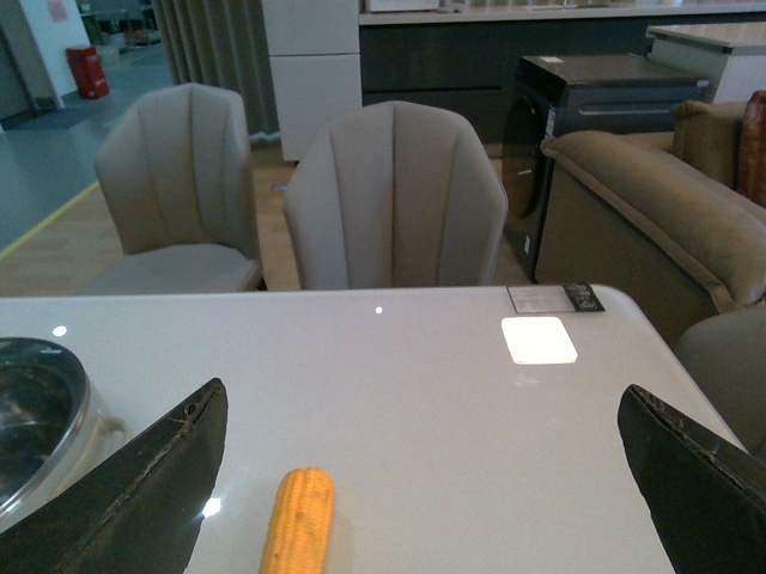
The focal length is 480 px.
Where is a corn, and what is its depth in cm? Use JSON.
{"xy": [299, 520], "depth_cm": 38.2}
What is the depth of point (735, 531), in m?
0.071
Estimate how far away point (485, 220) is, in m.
1.008
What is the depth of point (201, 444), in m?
0.086
